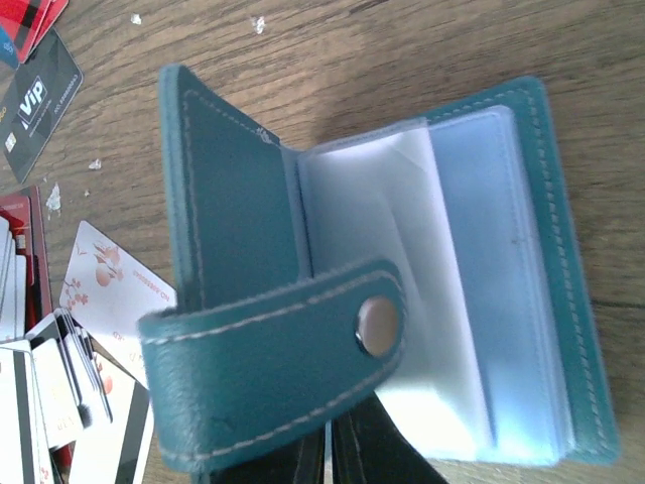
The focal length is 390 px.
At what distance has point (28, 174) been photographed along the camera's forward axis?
236mm

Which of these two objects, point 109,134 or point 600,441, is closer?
point 600,441

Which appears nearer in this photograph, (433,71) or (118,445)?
(433,71)

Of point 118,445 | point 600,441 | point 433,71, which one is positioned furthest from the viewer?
point 118,445

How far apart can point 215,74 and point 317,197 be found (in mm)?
88

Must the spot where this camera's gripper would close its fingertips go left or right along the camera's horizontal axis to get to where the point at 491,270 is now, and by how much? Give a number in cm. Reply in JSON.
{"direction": "right", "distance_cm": 4.5}

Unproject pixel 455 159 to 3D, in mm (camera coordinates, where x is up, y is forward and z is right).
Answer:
(24, 112, 39)

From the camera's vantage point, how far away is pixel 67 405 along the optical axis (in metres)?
0.210

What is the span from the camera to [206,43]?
0.168m

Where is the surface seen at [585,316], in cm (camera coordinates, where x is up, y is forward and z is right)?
(-1.9, 10.2, 6.9)

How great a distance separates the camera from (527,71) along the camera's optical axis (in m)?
0.113

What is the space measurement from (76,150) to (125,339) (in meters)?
0.106

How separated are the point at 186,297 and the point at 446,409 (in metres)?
0.079

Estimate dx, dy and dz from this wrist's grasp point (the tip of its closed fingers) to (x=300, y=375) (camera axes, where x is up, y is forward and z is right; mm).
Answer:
(15, -39, -4)

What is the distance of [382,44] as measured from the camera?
13.2 centimetres

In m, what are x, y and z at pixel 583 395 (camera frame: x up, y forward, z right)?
(-0.040, 0.102, 0.069)

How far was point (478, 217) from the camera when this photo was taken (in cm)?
10.9

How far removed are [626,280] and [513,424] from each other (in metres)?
0.049

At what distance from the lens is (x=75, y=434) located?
207 mm

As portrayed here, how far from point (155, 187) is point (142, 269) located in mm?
41

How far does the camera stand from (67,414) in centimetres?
21.0

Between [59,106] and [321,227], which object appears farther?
[59,106]

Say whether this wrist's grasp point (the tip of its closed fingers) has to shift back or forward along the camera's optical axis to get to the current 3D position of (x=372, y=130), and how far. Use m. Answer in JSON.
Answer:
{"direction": "forward", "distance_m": 0.040}

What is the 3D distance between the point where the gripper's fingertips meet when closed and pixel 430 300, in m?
0.034

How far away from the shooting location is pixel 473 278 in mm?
109

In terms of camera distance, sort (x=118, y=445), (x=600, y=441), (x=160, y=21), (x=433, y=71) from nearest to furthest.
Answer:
(x=600, y=441) < (x=433, y=71) < (x=160, y=21) < (x=118, y=445)

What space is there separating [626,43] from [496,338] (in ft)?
0.277
